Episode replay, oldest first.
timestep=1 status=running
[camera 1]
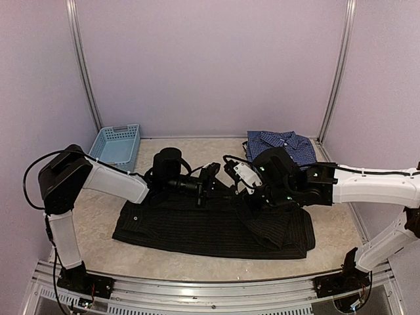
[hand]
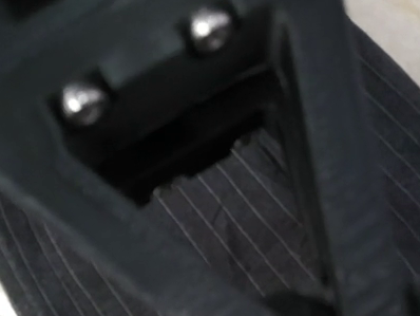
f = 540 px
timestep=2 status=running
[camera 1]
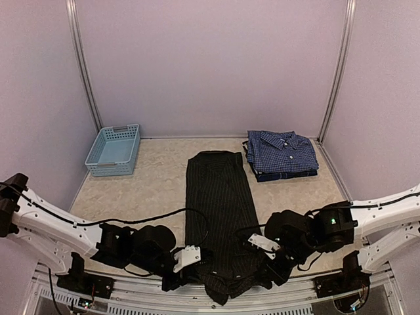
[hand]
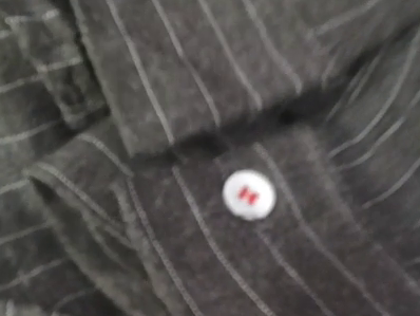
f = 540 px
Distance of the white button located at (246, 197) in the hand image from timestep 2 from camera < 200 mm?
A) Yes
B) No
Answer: A) Yes
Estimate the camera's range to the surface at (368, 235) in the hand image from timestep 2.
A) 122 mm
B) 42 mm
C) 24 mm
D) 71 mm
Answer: A) 122 mm
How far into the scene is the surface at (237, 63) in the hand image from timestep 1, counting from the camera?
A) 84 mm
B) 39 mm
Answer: A) 84 mm
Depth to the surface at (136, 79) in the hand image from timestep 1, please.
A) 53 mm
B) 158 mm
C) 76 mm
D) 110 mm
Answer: C) 76 mm
